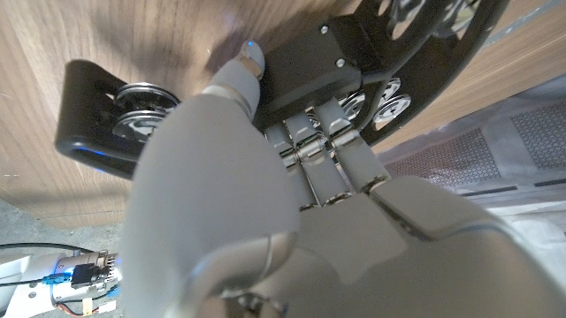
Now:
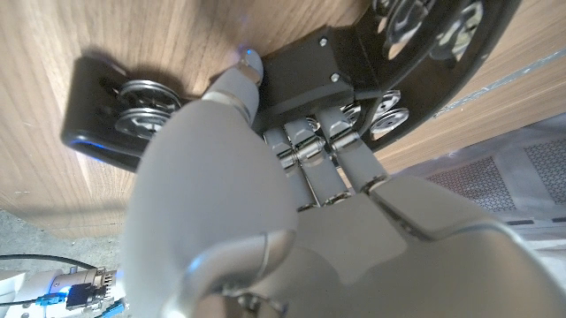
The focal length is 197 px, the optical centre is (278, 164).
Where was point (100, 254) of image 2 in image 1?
[99, 243]
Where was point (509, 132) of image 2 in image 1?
[497, 103]
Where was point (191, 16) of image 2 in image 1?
out of view
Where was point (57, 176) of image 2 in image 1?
[45, 156]
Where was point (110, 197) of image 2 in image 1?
[102, 180]
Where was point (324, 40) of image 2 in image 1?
moved
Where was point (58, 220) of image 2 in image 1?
[53, 207]
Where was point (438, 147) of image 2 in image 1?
[427, 120]
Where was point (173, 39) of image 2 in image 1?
out of view
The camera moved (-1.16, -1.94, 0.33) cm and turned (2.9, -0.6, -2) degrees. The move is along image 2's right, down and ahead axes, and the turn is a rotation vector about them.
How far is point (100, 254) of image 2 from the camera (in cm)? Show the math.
Match in image 1: (99, 243)
Lens distortion: small, but non-square pixels can throw off triangulation
Estimated depth ≈ 65.7 cm
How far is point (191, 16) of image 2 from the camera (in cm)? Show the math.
Match in image 1: out of view, so can't triangulate
Estimated depth ≈ 10.3 cm
